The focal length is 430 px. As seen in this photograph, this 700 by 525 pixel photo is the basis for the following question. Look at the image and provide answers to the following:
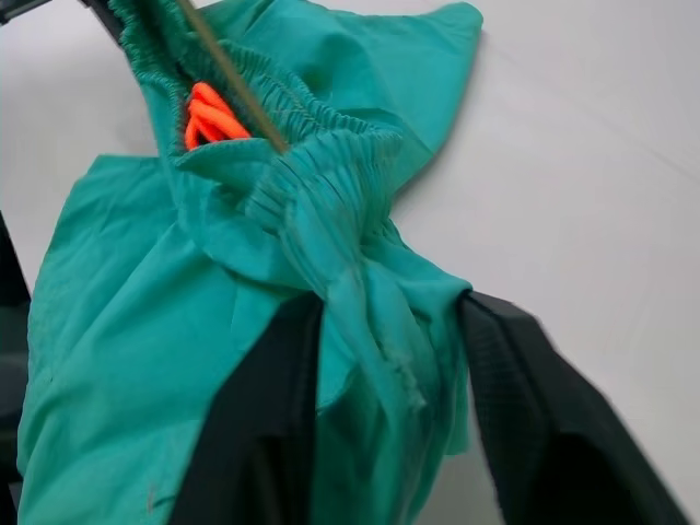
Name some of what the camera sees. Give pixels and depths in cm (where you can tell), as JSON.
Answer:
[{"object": "shorts", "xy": [328, 252], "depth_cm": 8.7}, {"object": "wire hanger", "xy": [231, 80]}]

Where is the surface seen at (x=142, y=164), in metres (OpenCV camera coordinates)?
(-0.114, -0.055, 0.243)

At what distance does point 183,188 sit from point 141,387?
92 mm

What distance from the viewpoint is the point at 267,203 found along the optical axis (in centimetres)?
9.9

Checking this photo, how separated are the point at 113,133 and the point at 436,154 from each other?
8.61 inches

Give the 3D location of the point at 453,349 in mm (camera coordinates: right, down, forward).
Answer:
(23, 18, 90)

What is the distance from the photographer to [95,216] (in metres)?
0.231

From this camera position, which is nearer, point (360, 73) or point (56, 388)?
point (56, 388)

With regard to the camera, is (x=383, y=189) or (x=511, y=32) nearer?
(x=383, y=189)

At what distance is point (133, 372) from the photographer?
0.604 feet

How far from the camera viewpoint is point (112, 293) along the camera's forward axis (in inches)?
8.15

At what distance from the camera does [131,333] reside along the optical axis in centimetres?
19.3

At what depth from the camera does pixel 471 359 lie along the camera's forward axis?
0.277ft

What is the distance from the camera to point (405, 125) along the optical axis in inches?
9.92

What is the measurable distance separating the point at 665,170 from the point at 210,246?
286 mm

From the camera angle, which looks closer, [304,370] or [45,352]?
[304,370]

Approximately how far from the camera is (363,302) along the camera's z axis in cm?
8.3

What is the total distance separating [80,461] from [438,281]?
0.166m
